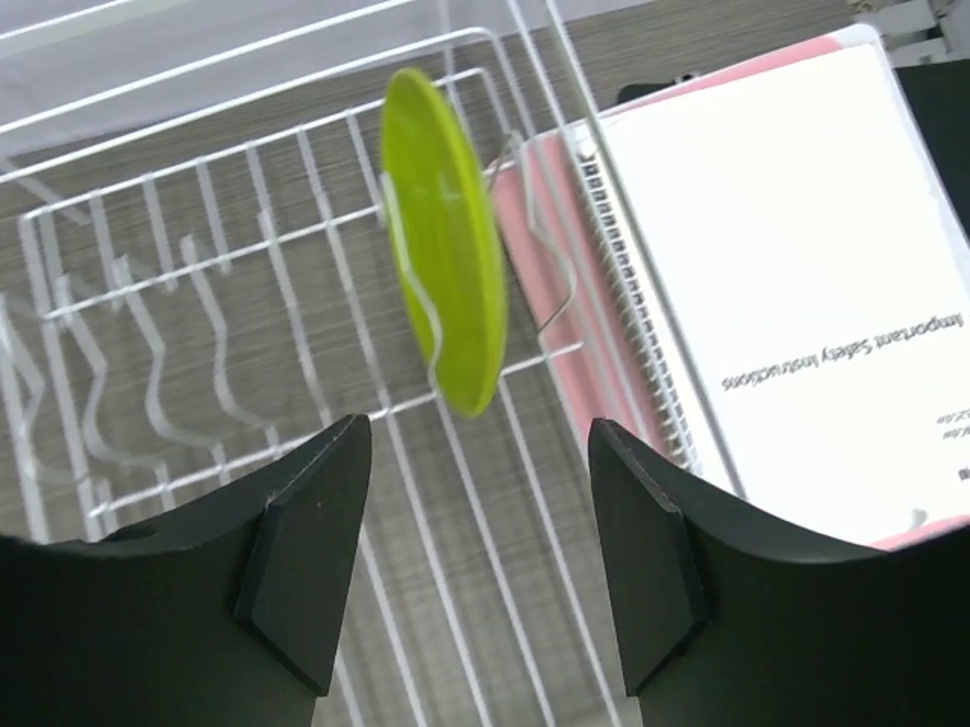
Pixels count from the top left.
jaw tips to the lime green plate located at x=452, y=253 forward along the approach axis (mm): 91
the lime green plate left-right offset relative to the gripper (mm; use signs: + is right): -11
